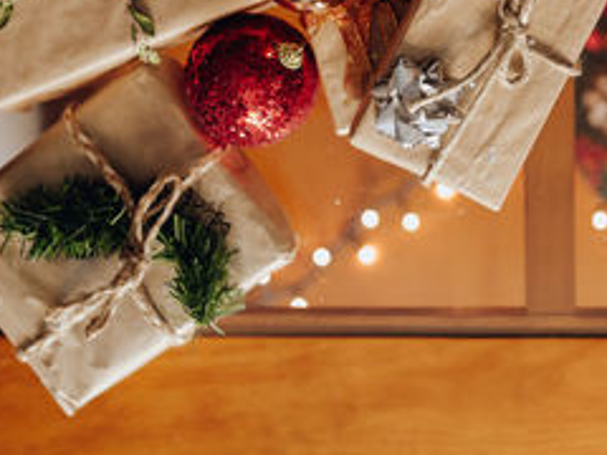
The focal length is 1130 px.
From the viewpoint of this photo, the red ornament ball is 23.4 inches away.
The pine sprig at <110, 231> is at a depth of 24.4 inches.
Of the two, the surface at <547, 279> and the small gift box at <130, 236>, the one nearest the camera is the small gift box at <130, 236>.
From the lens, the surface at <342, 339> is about 28.6 inches away.
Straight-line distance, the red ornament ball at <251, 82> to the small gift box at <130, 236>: 4.3 inches.
